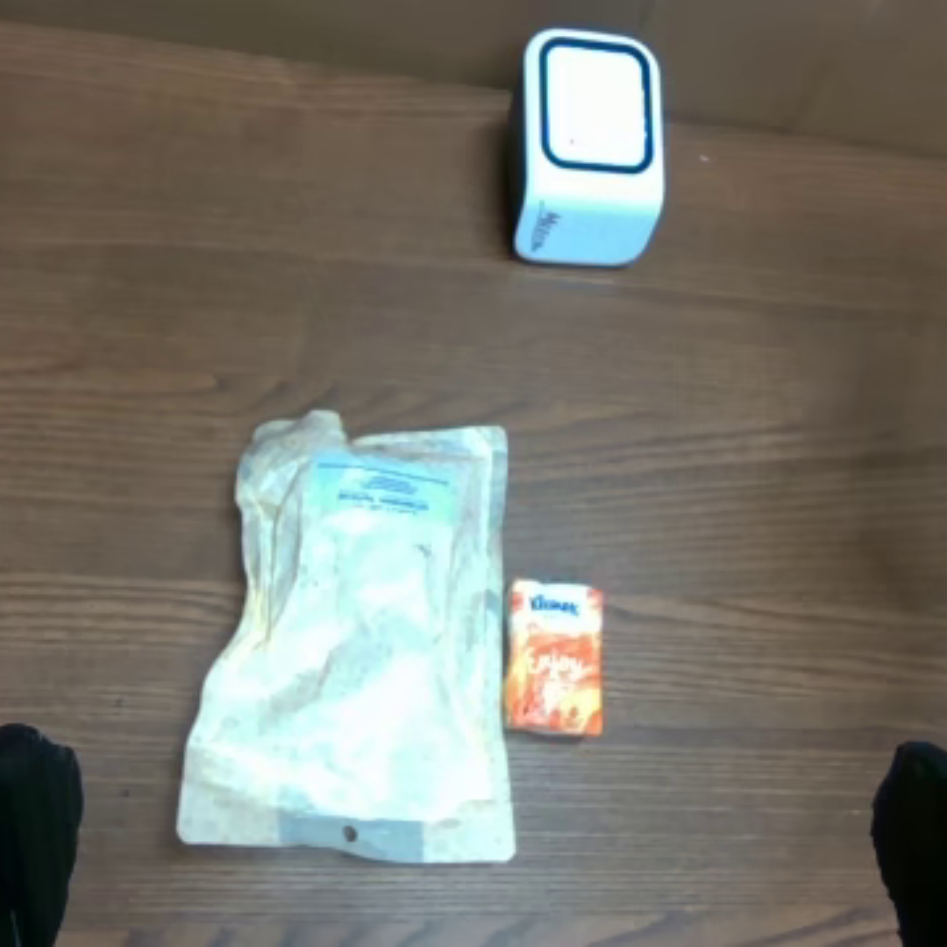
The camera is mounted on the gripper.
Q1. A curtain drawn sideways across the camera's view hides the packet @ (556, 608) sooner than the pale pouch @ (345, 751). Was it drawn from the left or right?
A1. right

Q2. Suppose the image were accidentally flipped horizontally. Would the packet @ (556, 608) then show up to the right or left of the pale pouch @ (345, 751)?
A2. left

